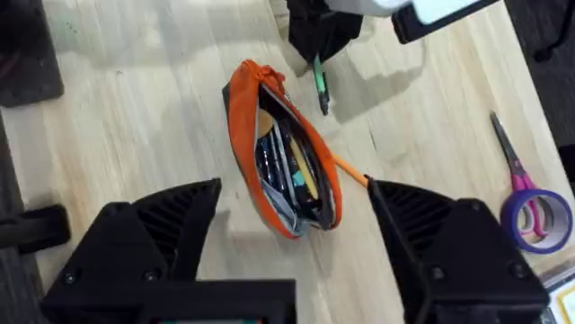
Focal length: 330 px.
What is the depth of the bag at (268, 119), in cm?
40.8
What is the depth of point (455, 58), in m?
0.531
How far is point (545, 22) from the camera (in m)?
1.677
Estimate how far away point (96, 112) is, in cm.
41.2
